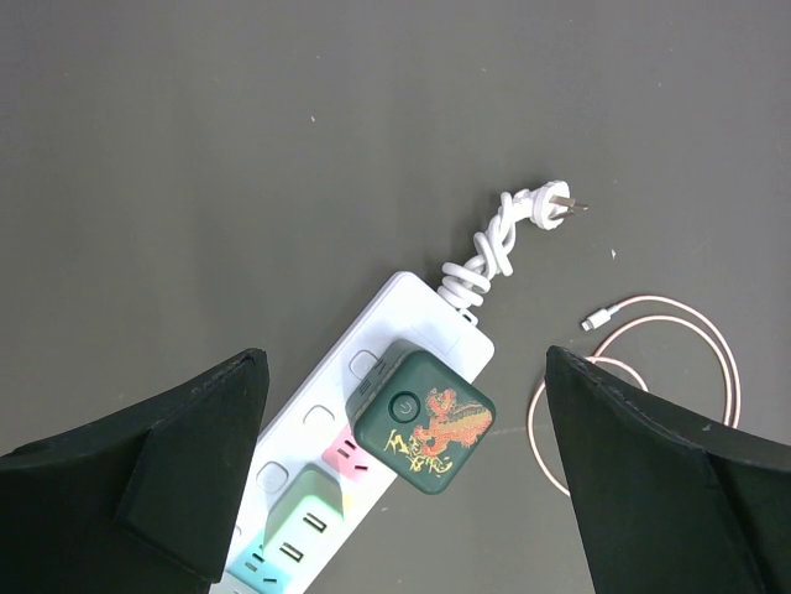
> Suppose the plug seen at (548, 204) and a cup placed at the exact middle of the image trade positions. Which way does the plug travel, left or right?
Left
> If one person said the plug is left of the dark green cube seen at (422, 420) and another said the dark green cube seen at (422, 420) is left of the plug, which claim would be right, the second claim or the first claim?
The second claim
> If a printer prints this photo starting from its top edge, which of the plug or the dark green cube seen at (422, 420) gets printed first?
The plug
